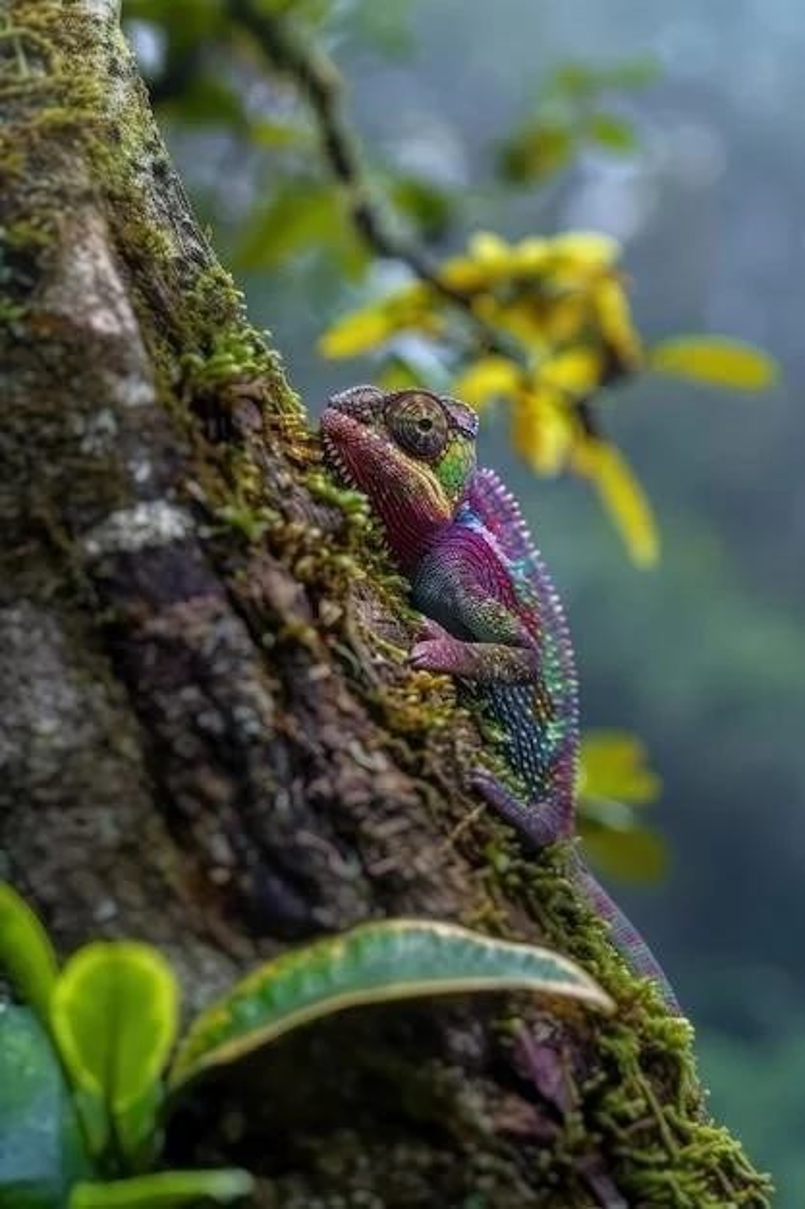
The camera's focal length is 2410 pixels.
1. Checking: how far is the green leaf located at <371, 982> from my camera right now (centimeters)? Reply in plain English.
Judging by eye, the green leaf located at <371, 982> is 44.4 centimetres from the camera.
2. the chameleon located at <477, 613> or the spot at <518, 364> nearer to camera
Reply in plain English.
Of the chameleon located at <477, 613> and the spot at <518, 364>, the one in front from the camera's view is the chameleon located at <477, 613>.
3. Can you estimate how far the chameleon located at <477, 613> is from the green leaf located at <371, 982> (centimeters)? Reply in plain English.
The chameleon located at <477, 613> lies at a distance from the green leaf located at <371, 982> of about 18.9 centimetres.
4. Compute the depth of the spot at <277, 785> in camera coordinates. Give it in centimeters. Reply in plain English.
From where the picture was taken, the spot at <277, 785> is about 46.7 centimetres away.
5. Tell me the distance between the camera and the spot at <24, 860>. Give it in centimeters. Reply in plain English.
The distance from the camera to the spot at <24, 860> is 45.9 centimetres.
